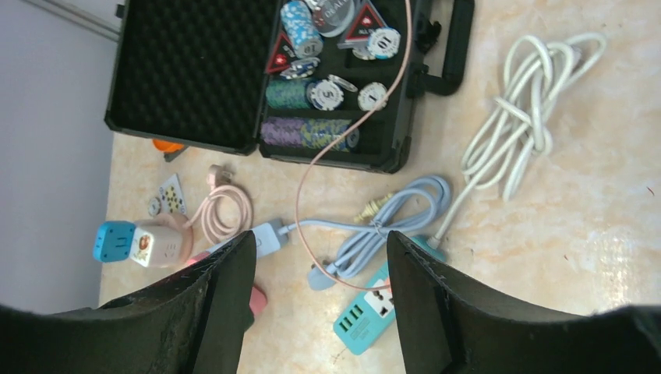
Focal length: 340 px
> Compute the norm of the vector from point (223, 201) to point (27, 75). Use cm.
About 53.9 cm.
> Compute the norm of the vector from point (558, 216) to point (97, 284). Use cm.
About 94.7 cm.
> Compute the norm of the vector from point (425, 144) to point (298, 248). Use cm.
About 23.1 cm.
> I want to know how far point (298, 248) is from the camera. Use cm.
About 49.7 cm.
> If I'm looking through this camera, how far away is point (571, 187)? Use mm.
About 337 mm.
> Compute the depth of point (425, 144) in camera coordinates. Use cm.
About 41.6 cm.
